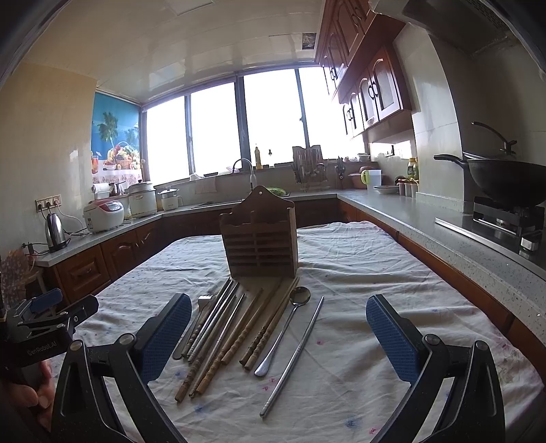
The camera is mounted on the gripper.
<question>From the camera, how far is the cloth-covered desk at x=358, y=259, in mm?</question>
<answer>424 millimetres</answer>
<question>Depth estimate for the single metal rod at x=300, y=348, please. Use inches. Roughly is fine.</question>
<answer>8 inches</answer>
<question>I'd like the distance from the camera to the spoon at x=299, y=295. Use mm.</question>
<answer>309 millimetres</answer>
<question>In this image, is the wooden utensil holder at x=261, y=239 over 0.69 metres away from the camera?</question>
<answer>No</answer>
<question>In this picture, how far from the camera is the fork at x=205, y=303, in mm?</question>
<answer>320 millimetres</answer>
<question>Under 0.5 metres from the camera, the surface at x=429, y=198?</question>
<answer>No</answer>
